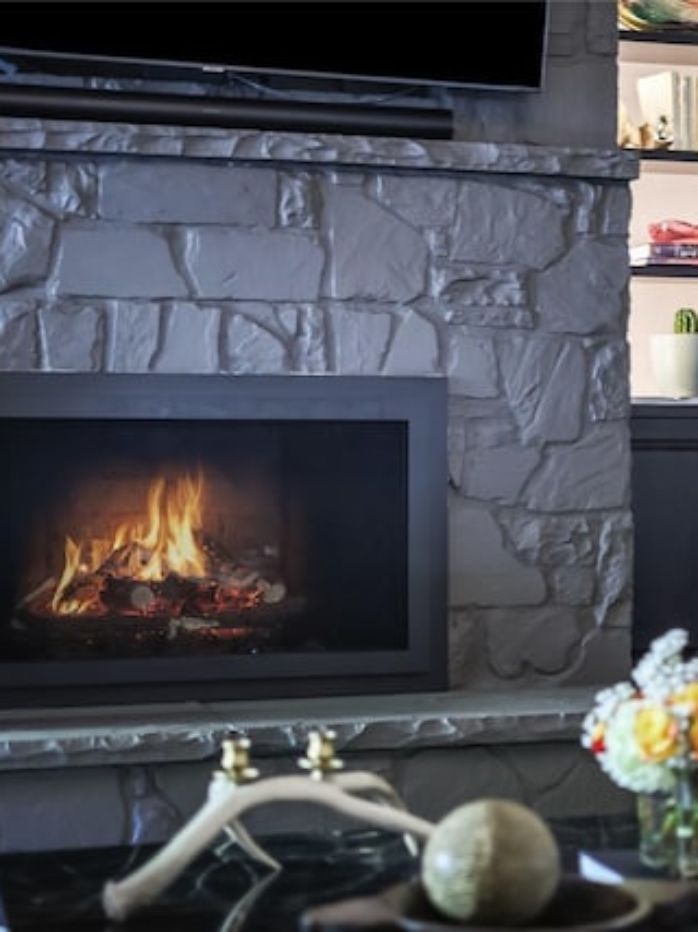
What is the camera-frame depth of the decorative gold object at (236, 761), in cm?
211.5
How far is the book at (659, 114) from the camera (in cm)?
506.2
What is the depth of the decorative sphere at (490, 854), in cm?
158.6
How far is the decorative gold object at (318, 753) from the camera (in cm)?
216.8
